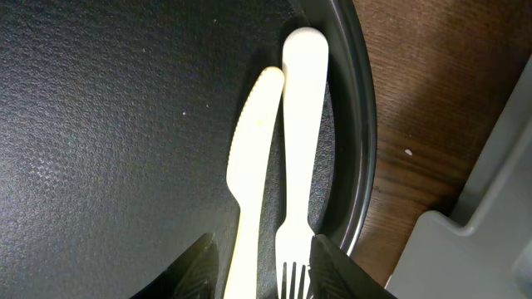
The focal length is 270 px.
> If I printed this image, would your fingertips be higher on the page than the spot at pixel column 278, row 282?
Yes.
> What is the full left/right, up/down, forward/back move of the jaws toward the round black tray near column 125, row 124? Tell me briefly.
Approximately 76 millimetres left, 22 millimetres up and 67 millimetres forward.
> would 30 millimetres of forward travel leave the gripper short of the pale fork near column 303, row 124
yes
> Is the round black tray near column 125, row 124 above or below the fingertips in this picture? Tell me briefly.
In the picture, the round black tray near column 125, row 124 is above the fingertips.
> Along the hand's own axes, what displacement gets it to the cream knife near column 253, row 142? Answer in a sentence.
It's 6 millimetres left, 14 millimetres up and 61 millimetres forward.
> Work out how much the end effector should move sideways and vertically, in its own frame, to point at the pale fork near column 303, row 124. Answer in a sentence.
Aligning the claw with the pale fork near column 303, row 124 in gripper coordinates takes 20 millimetres right and 25 millimetres up.
